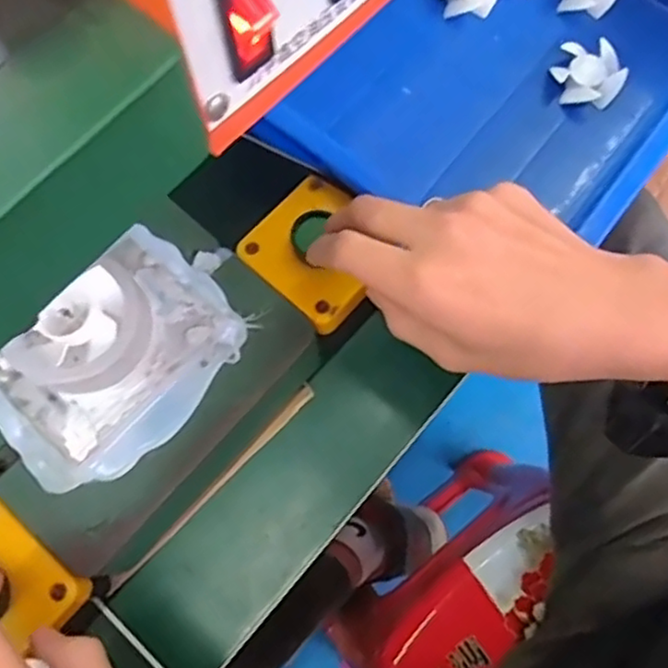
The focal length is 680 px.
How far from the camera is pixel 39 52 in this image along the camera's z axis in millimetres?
136

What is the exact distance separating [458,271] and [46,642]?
234 mm

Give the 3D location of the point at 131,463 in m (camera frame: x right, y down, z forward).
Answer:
(-0.098, 0.062, 0.333)

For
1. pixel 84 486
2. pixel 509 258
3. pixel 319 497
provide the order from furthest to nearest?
pixel 319 497 > pixel 84 486 > pixel 509 258

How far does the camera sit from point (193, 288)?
13.76 inches

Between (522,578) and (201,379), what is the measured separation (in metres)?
0.43

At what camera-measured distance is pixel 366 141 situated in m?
0.45

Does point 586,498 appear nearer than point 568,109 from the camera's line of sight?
No

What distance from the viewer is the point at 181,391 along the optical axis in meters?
0.34

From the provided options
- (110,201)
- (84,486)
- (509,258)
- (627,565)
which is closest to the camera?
(110,201)

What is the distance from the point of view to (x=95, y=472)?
0.33 m

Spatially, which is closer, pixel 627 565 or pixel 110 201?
pixel 110 201

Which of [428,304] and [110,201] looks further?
[428,304]

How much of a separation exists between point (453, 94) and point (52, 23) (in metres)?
0.36

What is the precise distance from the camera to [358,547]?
0.80 m

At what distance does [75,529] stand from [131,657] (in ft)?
0.29

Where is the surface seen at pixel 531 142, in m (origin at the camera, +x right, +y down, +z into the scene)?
(0.130, -0.127, 0.437)

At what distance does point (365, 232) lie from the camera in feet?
0.99

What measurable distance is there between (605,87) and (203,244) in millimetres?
281

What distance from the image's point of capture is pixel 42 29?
13.6cm

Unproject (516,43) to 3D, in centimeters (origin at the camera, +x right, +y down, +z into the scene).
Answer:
(12.5, -19.9, 45.0)

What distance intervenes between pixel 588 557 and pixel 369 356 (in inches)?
10.41

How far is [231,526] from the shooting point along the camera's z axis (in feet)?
1.26
